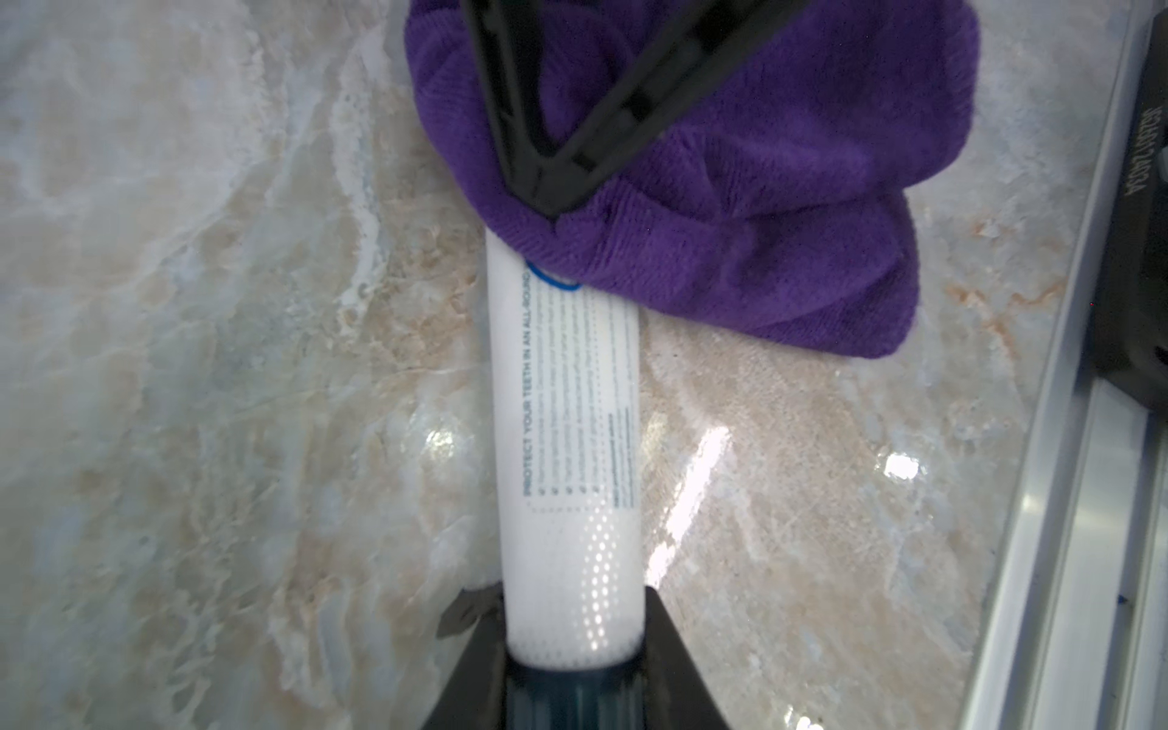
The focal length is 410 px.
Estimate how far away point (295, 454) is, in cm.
9.8
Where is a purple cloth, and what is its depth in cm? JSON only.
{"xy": [748, 229], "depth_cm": 11.4}
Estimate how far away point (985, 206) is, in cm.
15.4
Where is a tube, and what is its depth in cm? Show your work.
Pixel: (566, 363)
Opposite edges: (496, 452), (634, 446)
Size in pixels = sqrt((634 - 496)^2 + (452 - 446)^2) = 138 px
Actual size ≈ 3.0 cm
Depth = focal length * actual size / size in pixels = 410 * 3.0 / 138 = 8.9 cm
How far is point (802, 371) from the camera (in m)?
0.126
